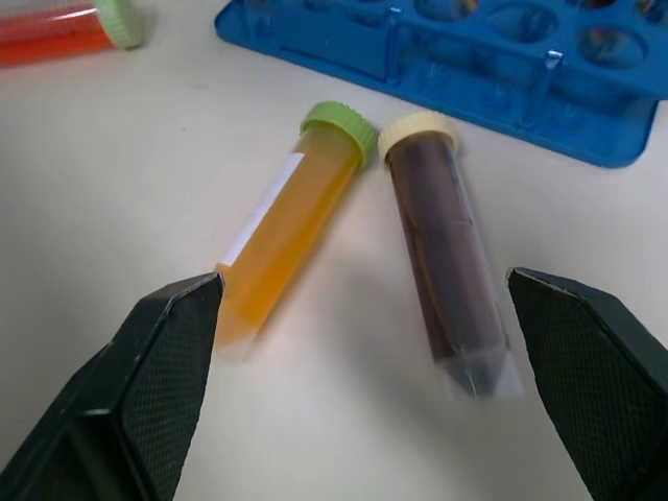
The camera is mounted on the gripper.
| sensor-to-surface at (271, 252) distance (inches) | 6.4 |
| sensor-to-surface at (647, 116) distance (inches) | 7.9 |
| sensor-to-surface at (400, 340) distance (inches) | 6.5 |
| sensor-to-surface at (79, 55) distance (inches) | 9.9 |
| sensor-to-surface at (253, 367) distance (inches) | 6.5 |
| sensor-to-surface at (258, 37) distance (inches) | 9.7 |
